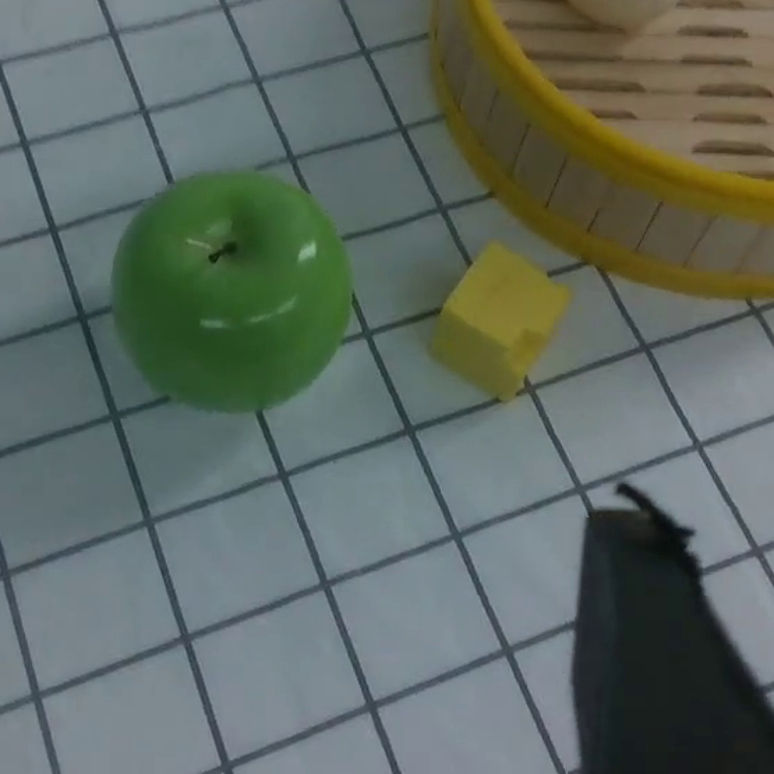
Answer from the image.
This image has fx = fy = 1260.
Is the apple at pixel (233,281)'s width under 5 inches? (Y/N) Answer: Y
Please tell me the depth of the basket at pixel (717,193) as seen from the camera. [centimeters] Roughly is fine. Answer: 42
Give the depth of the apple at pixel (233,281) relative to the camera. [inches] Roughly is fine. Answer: 15
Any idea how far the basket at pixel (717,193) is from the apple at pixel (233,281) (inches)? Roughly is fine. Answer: 7
